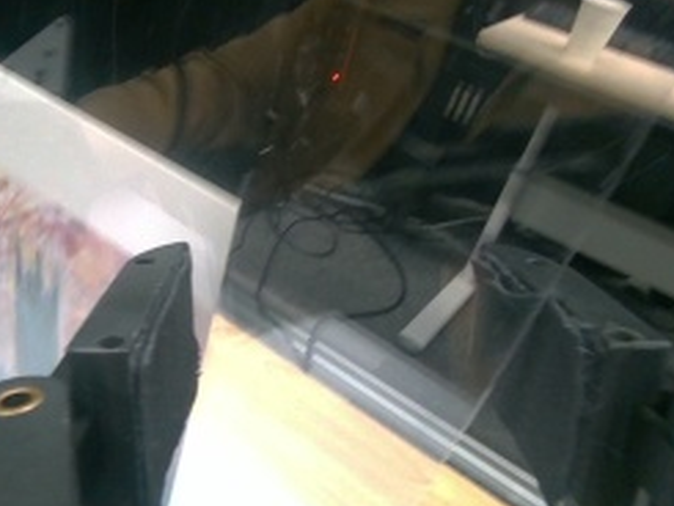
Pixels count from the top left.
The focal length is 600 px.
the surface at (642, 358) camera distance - 7.4 cm
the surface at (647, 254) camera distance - 152.5 cm
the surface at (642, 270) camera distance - 155.1 cm
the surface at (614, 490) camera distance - 7.8 cm
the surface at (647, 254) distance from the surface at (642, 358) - 161.8 cm
